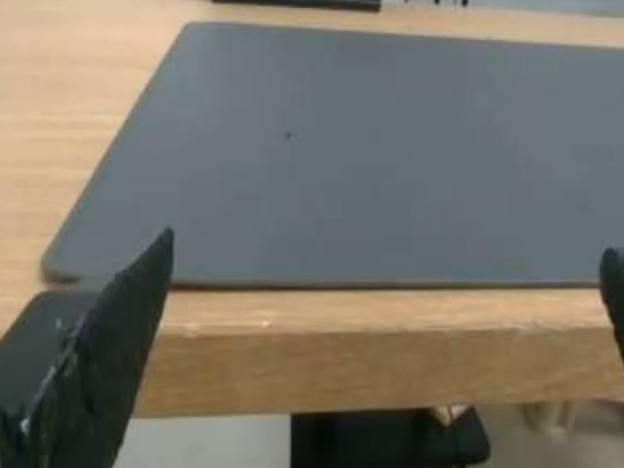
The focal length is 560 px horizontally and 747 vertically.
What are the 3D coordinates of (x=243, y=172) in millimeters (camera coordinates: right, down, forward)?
(-30, -21, 255)

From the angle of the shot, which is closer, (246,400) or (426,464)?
(246,400)

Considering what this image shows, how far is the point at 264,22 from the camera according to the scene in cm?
59.4

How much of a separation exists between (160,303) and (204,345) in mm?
56

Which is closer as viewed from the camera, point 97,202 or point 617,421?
point 97,202

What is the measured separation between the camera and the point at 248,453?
103.5 cm

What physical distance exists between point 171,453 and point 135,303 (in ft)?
3.221

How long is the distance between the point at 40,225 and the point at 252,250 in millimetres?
84

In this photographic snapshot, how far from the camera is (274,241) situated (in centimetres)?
21.0

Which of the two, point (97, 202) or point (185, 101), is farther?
point (185, 101)

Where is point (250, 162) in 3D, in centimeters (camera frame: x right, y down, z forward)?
(-2.8, -2.5, 26.5)

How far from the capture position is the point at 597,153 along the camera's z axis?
0.308m

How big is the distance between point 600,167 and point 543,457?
3.635 feet

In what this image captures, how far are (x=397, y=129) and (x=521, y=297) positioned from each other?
0.138m

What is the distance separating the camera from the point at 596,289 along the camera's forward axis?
0.202m

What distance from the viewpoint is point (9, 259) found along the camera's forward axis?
19.9cm

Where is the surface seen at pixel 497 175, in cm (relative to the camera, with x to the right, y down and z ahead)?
(9.3, -2.2, 27.1)

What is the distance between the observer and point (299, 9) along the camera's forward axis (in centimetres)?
65.6

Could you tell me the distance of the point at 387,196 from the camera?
0.806 feet

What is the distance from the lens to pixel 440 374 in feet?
0.640

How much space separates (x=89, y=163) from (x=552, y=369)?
21.2 cm

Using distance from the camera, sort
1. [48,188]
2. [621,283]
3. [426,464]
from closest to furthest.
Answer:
1. [621,283]
2. [48,188]
3. [426,464]

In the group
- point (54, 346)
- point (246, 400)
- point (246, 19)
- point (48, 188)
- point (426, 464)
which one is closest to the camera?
point (54, 346)
